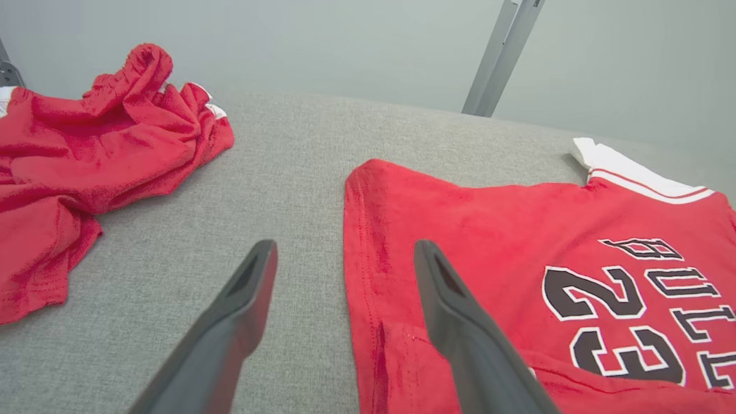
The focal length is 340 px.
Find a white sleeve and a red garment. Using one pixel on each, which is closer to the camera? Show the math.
White sleeve: pixel (609, 166), depth ≈ 34.7 cm
Red garment: pixel (98, 152), depth ≈ 26.4 cm
Depths: 26.4 < 34.7
Answer: red garment
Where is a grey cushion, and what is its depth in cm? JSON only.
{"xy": [10, 397], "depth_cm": 16.4}
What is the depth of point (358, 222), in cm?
26.1
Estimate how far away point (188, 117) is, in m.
0.287
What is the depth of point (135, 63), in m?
0.290
